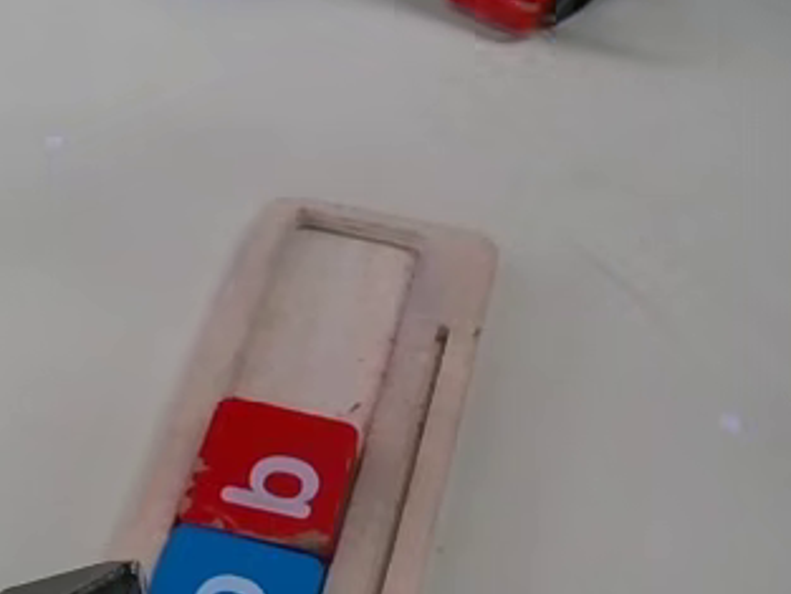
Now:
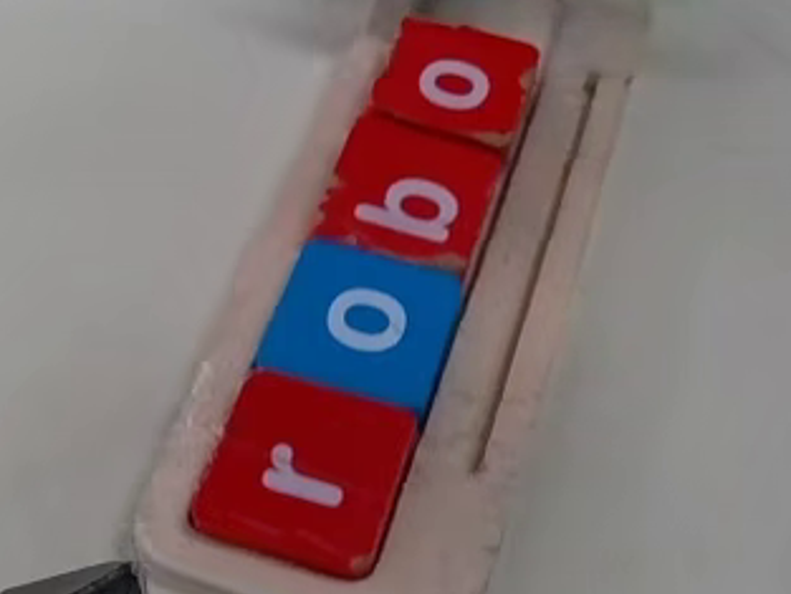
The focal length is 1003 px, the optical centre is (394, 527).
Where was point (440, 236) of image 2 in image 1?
[303, 512]
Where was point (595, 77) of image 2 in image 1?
[445, 330]
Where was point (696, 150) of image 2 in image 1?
[543, 399]
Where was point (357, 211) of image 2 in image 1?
[223, 493]
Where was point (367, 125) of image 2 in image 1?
[229, 407]
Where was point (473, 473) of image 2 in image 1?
out of view
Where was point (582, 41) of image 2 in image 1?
[433, 294]
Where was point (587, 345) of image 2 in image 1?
out of view
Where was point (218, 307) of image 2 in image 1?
hidden
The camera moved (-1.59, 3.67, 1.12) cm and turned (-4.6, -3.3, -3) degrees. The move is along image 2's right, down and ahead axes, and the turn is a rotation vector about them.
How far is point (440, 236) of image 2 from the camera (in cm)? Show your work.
Same point in image 1: (303, 512)
Lens distortion: small
With the camera's turn undone = (303, 512) rotated by (4.6, 3.3, 3) degrees = (364, 428)
Shift in y = 428 - 236 = 192 px
Pixels from centre = 428 - 527 = -99 px
Depth = (focal length * move down - pixels from centre * move ahead) / shift = (1003 * 3.67 - (-99) * 1.12) / 192 = (3681.01 - (-110.88)) / 192 = 3791.89 / 192 = 19.7 cm
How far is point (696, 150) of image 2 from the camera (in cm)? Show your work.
Same point in image 1: (543, 399)
Lens distortion: small
With the camera's turn undone = (543, 399) rotated by (4.6, 3.3, 3) degrees = (614, 324)
Shift in y = 324 - 150 = 174 px
Pixels from centre = 324 - 527 = -203 px
Depth = (focal length * move down - pixels from centre * move ahead) / shift = (1003 * 3.67 - (-203) * 1.12) / 174 = (3681.01 - (-227.36)) / 174 = 3908.37 / 174 = 22.5 cm
